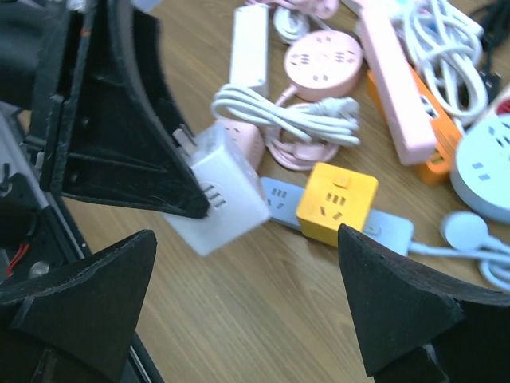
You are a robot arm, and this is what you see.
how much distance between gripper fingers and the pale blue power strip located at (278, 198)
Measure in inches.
around 8.3in
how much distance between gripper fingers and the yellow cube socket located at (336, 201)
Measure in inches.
around 5.9in
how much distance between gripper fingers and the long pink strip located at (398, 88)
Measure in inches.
around 10.3in
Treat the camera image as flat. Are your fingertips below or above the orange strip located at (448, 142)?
below
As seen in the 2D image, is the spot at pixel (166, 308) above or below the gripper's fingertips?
below
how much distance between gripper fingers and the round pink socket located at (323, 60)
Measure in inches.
around 13.3in
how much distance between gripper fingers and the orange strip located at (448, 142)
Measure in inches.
around 11.3in
